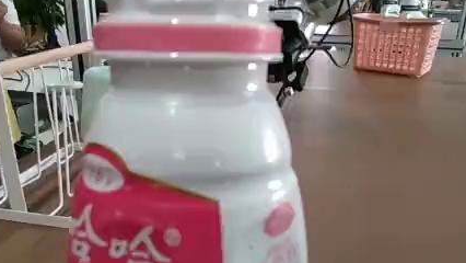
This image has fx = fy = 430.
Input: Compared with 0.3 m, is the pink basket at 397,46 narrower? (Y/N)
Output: Y
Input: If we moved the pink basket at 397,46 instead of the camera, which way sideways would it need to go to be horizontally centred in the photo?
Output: Left
